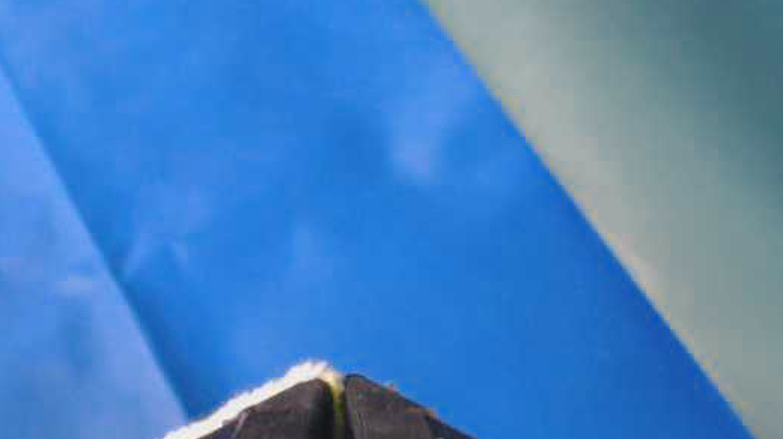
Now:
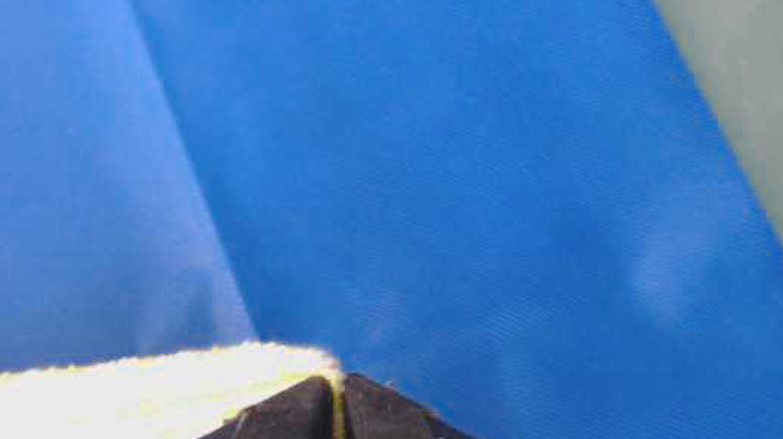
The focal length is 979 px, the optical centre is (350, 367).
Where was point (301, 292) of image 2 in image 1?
[128, 201]
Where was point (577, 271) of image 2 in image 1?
[350, 153]
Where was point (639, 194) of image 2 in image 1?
[393, 89]
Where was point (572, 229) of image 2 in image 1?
[343, 122]
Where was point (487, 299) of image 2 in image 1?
[279, 185]
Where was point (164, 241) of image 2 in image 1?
[14, 179]
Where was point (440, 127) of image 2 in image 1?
[228, 62]
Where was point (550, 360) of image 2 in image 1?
[335, 222]
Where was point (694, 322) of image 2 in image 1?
[449, 177]
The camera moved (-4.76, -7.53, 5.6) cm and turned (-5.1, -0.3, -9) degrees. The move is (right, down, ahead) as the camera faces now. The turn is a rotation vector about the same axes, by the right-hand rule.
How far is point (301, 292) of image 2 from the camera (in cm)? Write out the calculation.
Same point in image 1: (128, 201)
Lens distortion: small
With the camera's turn undone = (128, 201) rotated by (5.1, 0.3, 9) degrees = (165, 77)
Shift in y = 77 − 292 = -215 px
Pixels from centre = 77 − 367 = -290 px
Depth = (focal length × move down − pixels from centre × move ahead) / shift = (979 × (-7.53) − (-290) × 5.6) / (-215) = (-7371.87 − (-1624)) / (-215) = -5747.87 / (-215) = 26.7 cm
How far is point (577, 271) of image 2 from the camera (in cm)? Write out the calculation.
Same point in image 1: (350, 153)
Lens distortion: small
With the camera's turn undone = (350, 153) rotated by (5.1, 0.3, 9) degrees = (396, 63)
Shift in y = 63 − 271 = -208 px
Pixels from centre = 63 − 367 = -304 px
Depth = (focal length × move down − pixels from centre × move ahead) / shift = (979 × (-7.53) − (-304) × 5.6) / (-208) = (-7371.87 − (-1702.4)) / (-208) = -5669.47 / (-208) = 27.3 cm
